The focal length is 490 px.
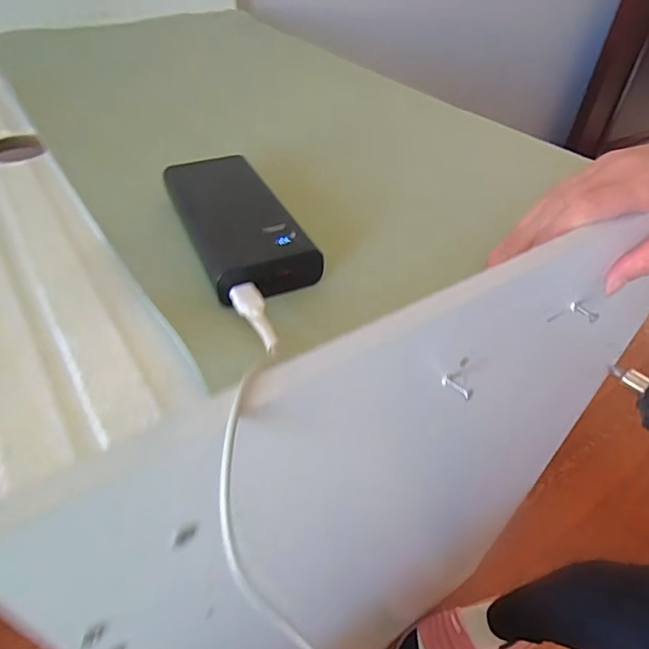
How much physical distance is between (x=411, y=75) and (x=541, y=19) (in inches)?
15.66

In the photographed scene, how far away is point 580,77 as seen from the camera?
64.24 inches

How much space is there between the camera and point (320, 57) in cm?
66.1

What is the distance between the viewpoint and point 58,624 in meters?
0.20

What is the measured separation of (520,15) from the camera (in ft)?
4.57

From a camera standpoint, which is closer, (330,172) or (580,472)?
(330,172)

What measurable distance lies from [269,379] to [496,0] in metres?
1.54

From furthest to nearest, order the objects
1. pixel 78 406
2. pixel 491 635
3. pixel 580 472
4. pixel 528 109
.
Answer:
pixel 528 109 > pixel 580 472 > pixel 491 635 > pixel 78 406

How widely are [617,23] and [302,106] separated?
1.40 meters

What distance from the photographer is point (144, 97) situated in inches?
25.92

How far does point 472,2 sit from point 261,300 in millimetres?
1418

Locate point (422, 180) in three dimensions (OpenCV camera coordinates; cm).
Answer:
(12.2, -17.9, 60.6)

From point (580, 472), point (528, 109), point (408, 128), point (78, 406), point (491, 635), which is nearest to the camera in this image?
point (78, 406)

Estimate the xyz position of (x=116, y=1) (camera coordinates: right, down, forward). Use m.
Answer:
(-0.324, -0.503, 0.758)

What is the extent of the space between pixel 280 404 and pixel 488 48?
167.7 centimetres

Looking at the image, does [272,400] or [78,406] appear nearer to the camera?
[272,400]

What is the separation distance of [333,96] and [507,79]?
136.1 centimetres

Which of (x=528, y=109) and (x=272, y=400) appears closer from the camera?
(x=272, y=400)

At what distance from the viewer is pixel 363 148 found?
0.59 m

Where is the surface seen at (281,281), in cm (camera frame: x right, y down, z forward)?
(-2.6, -2.6, 29.3)

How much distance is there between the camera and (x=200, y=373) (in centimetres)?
24.0

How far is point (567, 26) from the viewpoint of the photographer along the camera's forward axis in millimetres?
1471

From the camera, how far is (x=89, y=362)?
256mm
